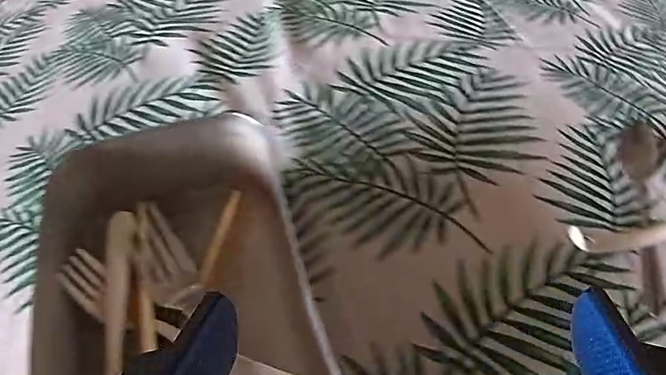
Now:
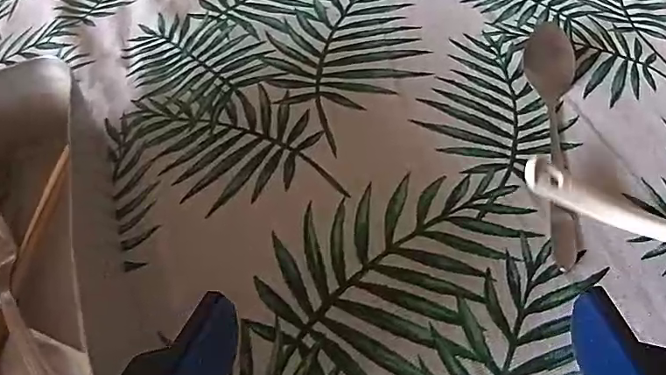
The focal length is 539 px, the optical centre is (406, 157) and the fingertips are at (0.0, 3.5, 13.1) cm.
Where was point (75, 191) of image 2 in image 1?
[274, 237]
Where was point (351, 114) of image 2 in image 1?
[486, 187]
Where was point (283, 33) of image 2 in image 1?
[419, 113]
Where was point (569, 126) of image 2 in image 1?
[652, 205]
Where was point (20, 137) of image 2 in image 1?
[191, 180]
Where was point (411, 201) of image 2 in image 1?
[539, 259]
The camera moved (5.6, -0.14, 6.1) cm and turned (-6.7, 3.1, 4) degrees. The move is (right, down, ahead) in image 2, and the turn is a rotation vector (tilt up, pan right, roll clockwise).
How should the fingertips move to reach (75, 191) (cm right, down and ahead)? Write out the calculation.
Match in image 1: (274, 237)
Lens distortion: too large to triangulate
Depth by eye ≈ 16.1 cm
Right of the camera ≈ -11.4 cm
Down from the camera ≈ 1.2 cm
Offset = (right, down, depth) - fingertips = (-11.4, 1.2, 16.1) - (0.0, 3.5, 13.1) = (-11.4, -2.3, 3.0) cm
Is that point where the fingertips would close? no
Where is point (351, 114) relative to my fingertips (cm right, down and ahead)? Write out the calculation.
Match in image 1: (486, 187)
Lens distortion: small
Corrected for the turn = (486, 187) rotated by (6.7, -3.1, -4) degrees = (456, 119)
Parallax in x = 456 - 351 = 105 px
Pixels from centre = 456 - 406 = 50 px
Depth = (focal length × move right - pixels from centre × move ahead) / parallax = (539 × 5.6 - 50 × 6.1) / 105 = (3018.4 - 305) / 105 = 2713.4 / 105 = 25.8 cm
Right of the camera = (x - centre x) × depth / focal length = (351 - 406) × 25.8 / 539 = -2.6 cm
Down from the camera = (y - centre y) × depth / focal length = (114 - 157) × 25.8 / 539 = -2.1 cm
Offset = (right, down, depth) - fingertips = (-2.6, -2.1, 25.8) - (0.0, 3.5, 13.1) = (-2.6, -5.6, 12.7) cm
Is that point where the fingertips would close? no
